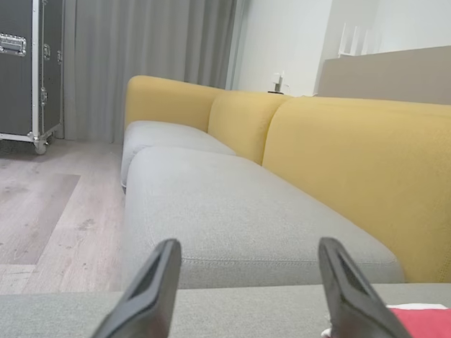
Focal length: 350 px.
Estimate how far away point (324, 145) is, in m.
1.194
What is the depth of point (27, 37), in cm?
201.0
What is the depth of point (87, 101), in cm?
320.8
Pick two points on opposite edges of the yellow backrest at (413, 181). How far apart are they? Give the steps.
Actual size ≈ 41.4 cm
Endpoints: (403, 268), (423, 104)
Apparent size = sqrt((423 - 403)^2 + (268 - 104)^2) = 165 px
